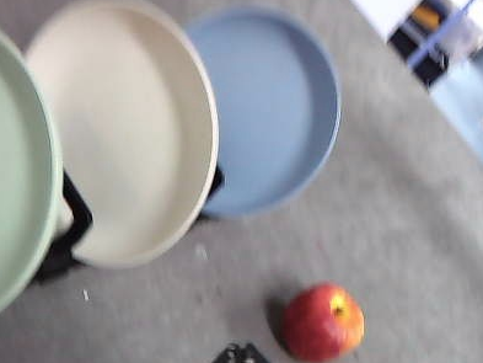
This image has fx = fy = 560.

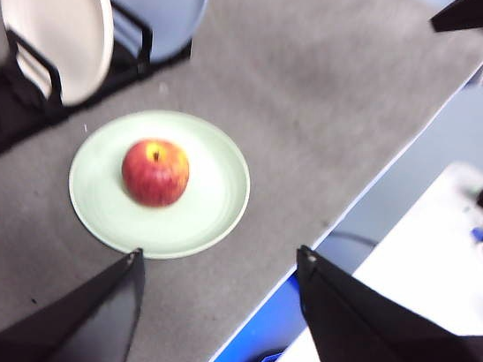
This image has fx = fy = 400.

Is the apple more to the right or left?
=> left
